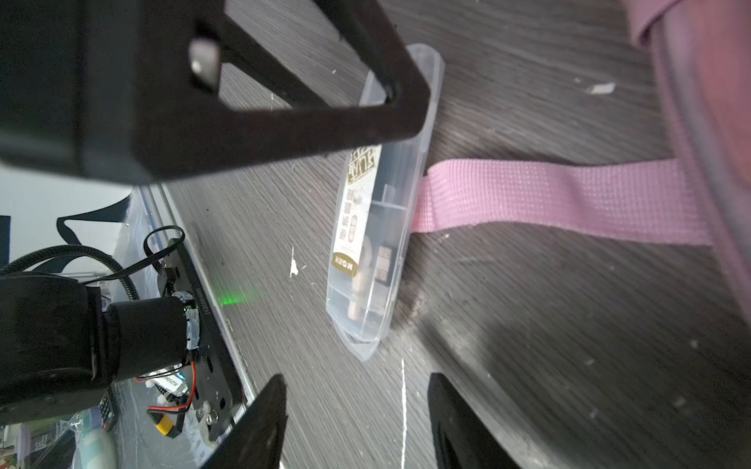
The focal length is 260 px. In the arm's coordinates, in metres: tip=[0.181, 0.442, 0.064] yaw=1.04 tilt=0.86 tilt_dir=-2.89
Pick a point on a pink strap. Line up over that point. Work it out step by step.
Pink strap: at (548, 203)
Where the gripper would land: (416, 352)
Gap right in the image ≈ 0.058 m
Gap up in the image ≈ 0.061 m
Image right, in the arm's axes = (cos(yaw), sin(yaw)) = (cos(1.04), sin(1.04)) = (0.506, 0.862)
Image up, in the arm's axes = (-sin(yaw), cos(yaw)) = (-0.862, 0.506)
Move = gap right * image right + gap up * image up = 0.058 * (0.506, 0.862) + 0.061 * (-0.862, 0.506) = (-0.023, 0.081) m
Target = tip + move = (0.181, 0.442) + (-0.023, 0.081) = (0.158, 0.523) m
Distance to move = sqrt((-0.023)^2 + 0.081^2) = 0.084 m
Lined up to begin with (within 0.02 m)? 0.084 >= 0.02, so no
